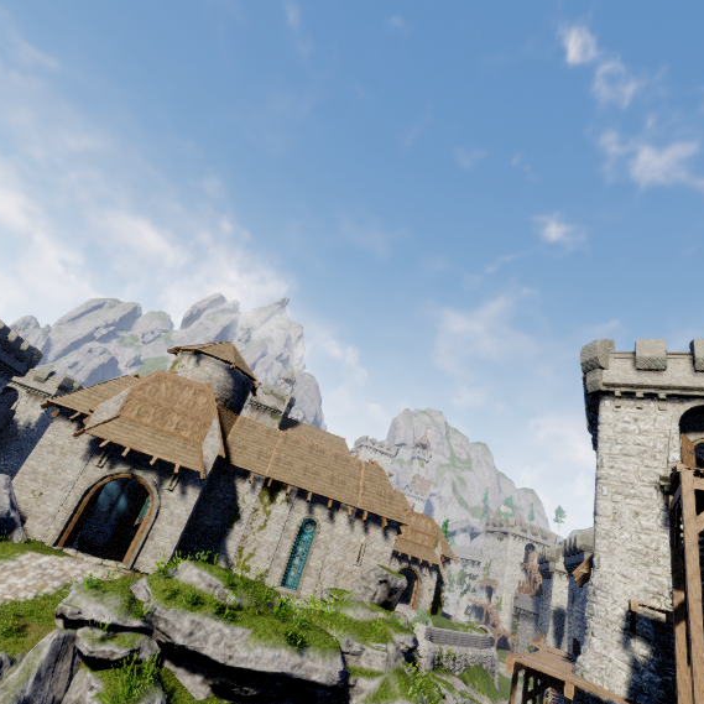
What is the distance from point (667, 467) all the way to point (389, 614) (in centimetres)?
1575

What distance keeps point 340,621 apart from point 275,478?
870 centimetres

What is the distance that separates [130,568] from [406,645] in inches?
524

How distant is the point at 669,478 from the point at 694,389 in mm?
5052

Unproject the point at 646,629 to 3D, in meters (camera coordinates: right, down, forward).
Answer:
(12.59, 11.88, 16.35)

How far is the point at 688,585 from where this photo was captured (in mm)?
9624

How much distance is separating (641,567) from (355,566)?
48.0 feet

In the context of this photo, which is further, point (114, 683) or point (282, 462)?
point (282, 462)

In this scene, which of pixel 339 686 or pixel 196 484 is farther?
pixel 196 484

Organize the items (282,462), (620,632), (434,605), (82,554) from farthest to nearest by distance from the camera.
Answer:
(434,605) → (282,462) → (82,554) → (620,632)

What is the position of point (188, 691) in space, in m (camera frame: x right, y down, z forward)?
(-5.33, 11.12, 12.98)

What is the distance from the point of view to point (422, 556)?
136ft

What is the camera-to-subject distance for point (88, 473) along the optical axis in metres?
19.3

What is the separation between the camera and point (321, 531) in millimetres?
23714

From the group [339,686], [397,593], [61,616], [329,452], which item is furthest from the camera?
[329,452]

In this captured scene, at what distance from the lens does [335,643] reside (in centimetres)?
1504

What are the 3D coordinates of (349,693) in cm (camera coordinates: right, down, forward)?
(-8, 1326, 1516)

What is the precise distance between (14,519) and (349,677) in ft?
50.8

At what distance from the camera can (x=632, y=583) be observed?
17362 millimetres

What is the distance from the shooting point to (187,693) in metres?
12.9

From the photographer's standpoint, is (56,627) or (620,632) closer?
(56,627)

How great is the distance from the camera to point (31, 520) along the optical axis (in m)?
18.1

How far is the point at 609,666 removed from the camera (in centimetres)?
1608
